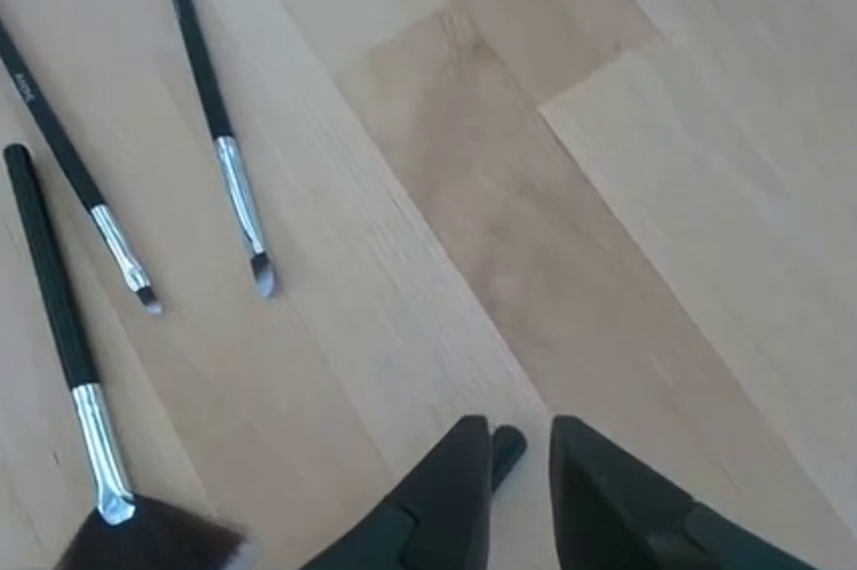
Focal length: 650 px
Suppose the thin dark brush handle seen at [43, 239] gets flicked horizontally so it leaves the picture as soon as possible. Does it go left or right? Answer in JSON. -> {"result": "left"}
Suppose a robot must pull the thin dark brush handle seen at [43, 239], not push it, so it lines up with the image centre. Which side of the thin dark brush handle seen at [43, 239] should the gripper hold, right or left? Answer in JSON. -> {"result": "right"}
